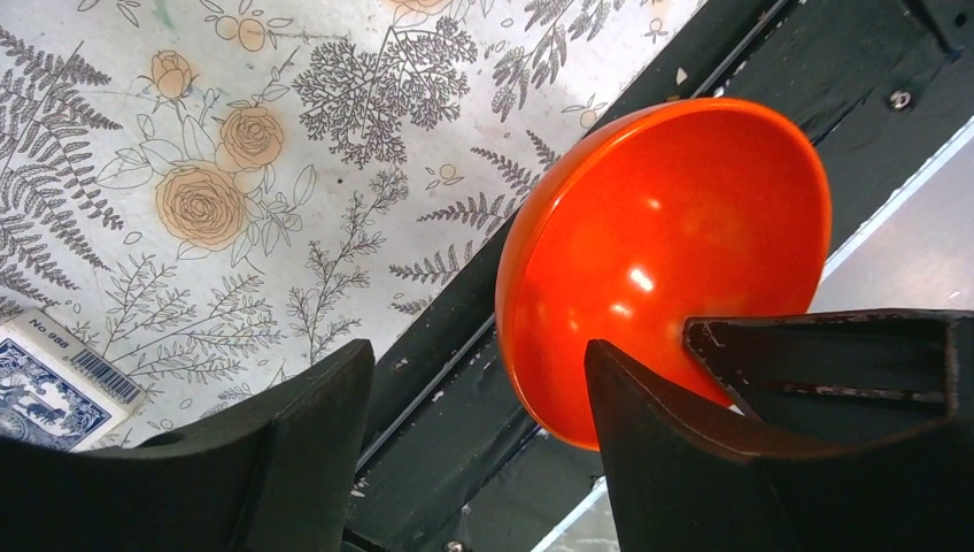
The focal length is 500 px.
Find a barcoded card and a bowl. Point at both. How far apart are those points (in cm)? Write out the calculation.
Barcoded card: at (58, 380), depth ≈ 22.6 cm
Bowl: at (655, 230), depth ≈ 18.0 cm
Difference across the image ≈ 26.8 cm
Depth difference = 22.6 - 18.0 = 4.6 cm
Total distance = sqrt(difference across the image^2 + depth difference^2) = sqrt(26.8^2 + 4.6^2) = 27.2 cm
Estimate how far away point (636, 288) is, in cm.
18.9
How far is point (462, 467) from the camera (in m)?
0.29
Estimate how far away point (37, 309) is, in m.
0.23
